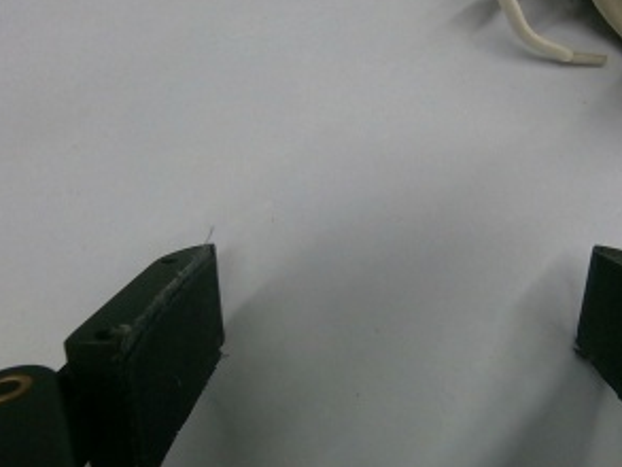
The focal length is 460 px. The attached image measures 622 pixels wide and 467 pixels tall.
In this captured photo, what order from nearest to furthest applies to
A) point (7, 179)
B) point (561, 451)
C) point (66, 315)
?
point (561, 451), point (66, 315), point (7, 179)

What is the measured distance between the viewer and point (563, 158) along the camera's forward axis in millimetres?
125

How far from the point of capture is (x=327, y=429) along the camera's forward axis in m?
0.099

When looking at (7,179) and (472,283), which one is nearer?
(472,283)

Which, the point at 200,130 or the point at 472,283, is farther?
the point at 200,130

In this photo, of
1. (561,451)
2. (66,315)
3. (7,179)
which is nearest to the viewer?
(561,451)

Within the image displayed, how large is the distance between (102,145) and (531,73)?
135mm

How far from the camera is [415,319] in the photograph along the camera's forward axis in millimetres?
109

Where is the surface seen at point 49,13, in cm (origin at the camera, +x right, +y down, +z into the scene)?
(-9.4, -7.9, 17.8)

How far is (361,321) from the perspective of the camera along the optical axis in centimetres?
11.0

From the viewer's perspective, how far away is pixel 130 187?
137 mm

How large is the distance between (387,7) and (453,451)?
5.70 inches

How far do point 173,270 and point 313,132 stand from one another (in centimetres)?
7.1

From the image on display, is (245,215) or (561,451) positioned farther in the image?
(245,215)

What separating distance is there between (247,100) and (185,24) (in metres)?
0.045

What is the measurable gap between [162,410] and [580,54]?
0.157m

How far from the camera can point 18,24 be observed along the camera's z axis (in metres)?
0.176

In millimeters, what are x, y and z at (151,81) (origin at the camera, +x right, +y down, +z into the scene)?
(-51, -49, 156)

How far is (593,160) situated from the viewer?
0.405 ft

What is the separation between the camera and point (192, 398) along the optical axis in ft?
0.268

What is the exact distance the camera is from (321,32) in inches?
6.30

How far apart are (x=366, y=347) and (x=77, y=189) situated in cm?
9.3

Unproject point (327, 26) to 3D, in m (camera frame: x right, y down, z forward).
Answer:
(0.006, -0.072, 0.161)
